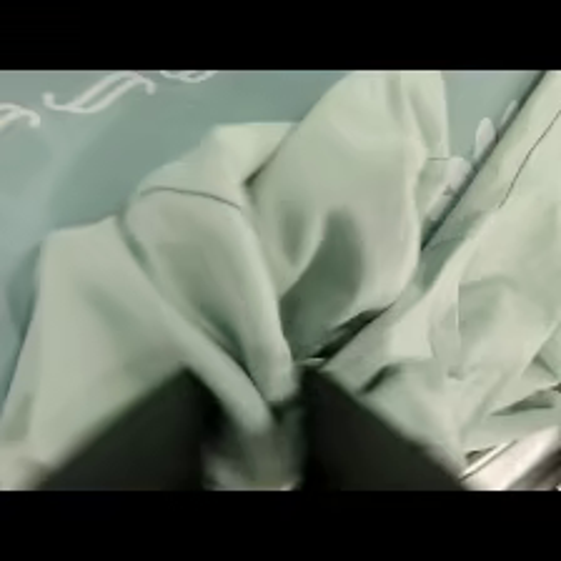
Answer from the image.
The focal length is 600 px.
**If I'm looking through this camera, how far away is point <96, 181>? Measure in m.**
0.187

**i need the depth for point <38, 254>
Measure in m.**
0.185

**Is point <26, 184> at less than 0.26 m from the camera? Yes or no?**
yes

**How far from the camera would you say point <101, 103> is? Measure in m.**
0.178

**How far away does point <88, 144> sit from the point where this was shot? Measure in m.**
0.181

